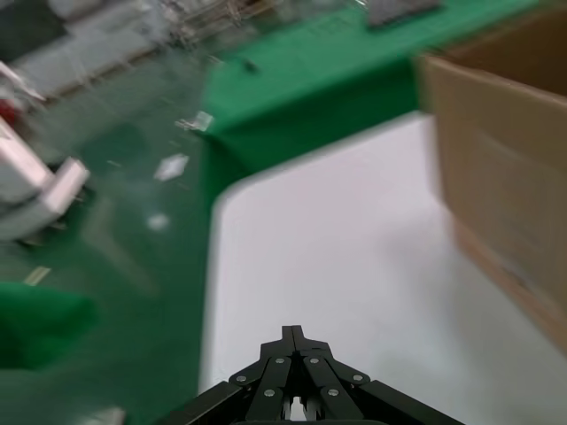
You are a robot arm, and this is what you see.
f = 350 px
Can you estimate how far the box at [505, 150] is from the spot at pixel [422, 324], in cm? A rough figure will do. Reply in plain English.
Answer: The actual distance between the spot at pixel [422, 324] and the box at [505, 150] is close to 15 cm.
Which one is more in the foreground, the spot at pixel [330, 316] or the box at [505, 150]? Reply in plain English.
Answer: Of the spot at pixel [330, 316] and the box at [505, 150], the lower depth value goes to the box at [505, 150].
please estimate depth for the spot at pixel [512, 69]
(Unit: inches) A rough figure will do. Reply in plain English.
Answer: From the lens, the spot at pixel [512, 69] is about 10 in away.
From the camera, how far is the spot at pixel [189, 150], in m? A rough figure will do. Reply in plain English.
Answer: Measured from the camera, the spot at pixel [189, 150] is 2.89 m away.
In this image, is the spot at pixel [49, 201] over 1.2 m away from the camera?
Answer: yes
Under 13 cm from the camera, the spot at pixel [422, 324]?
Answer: no
